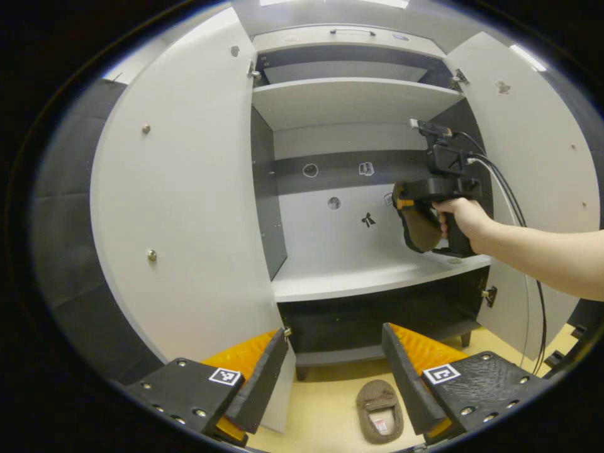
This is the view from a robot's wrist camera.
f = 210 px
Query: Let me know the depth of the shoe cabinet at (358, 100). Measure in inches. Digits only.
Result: 14.8
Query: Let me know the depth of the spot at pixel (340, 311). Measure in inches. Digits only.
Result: 20.5
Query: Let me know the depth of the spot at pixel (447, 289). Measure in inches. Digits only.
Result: 17.8
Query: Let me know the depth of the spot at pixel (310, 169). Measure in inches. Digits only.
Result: 21.1
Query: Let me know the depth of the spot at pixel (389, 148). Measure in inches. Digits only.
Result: 19.7
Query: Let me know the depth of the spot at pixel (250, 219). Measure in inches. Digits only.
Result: 11.1
